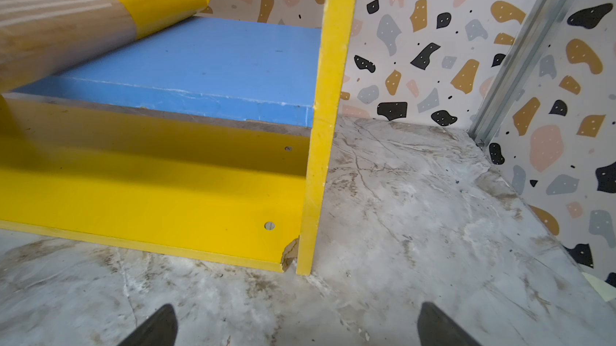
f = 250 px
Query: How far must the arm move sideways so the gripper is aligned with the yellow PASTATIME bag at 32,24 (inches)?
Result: 5.0 to the left
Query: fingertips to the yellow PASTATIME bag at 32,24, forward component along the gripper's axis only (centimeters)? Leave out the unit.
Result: 7.7
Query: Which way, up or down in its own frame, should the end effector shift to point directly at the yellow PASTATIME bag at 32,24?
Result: up
